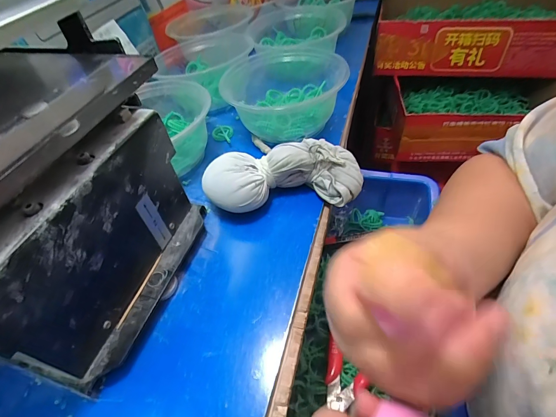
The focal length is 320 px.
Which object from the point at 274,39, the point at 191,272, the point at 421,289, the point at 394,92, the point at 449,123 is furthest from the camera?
the point at 394,92

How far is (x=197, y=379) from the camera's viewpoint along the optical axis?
0.202 m

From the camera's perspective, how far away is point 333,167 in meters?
0.278

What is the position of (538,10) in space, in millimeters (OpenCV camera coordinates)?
(529, -402, 639)

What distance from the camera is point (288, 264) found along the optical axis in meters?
0.249

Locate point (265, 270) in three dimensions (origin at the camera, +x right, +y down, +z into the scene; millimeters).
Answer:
(-10, 49, 249)

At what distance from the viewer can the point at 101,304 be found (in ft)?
0.662

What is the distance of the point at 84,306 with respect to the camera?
19.0 cm

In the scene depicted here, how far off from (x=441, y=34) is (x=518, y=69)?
145mm

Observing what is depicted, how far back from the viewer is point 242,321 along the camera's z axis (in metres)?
0.224

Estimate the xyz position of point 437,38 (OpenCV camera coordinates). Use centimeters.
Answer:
(27.6, -29.4, 54.6)

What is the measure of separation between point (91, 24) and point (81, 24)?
0.748 ft

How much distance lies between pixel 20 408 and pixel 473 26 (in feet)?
2.402

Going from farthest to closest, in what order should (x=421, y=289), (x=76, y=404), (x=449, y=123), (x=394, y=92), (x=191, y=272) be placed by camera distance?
(x=394, y=92) → (x=449, y=123) → (x=191, y=272) → (x=76, y=404) → (x=421, y=289)

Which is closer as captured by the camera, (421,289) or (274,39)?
(421,289)

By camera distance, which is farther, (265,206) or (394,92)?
(394,92)

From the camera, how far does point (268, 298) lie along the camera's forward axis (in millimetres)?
233

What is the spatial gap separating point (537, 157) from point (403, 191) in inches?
6.19

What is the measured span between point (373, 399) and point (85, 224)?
17.1 centimetres

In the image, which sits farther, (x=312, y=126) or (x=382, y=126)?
(x=382, y=126)

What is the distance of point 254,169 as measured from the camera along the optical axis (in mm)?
279

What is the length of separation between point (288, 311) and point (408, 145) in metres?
0.433

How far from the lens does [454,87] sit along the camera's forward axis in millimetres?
641
